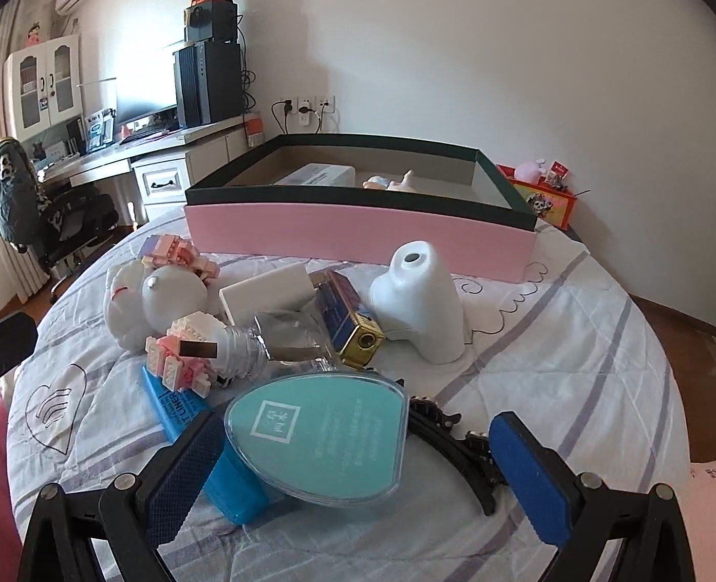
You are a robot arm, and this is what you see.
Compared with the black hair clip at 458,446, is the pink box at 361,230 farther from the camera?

Yes

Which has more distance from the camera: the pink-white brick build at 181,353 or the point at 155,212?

The point at 155,212

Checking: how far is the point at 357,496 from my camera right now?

About 83 mm

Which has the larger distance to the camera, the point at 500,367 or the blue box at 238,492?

The point at 500,367

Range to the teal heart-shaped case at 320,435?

About 101 mm

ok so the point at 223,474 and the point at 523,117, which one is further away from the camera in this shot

The point at 523,117

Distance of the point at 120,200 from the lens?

About 1747 mm

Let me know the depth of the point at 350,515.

About 99 mm

